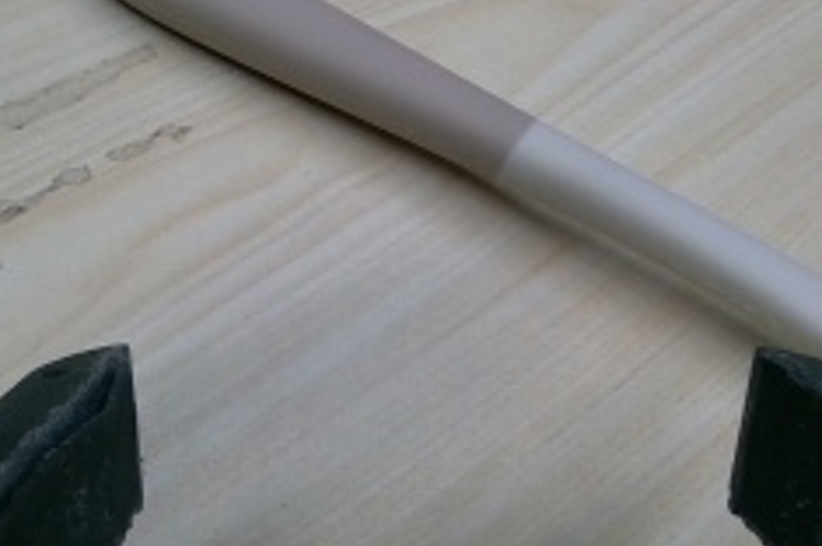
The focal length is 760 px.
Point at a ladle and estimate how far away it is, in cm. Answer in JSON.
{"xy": [225, 1], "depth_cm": 17.0}
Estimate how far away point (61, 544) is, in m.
0.075
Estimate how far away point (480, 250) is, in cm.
15.5
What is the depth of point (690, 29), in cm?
19.4
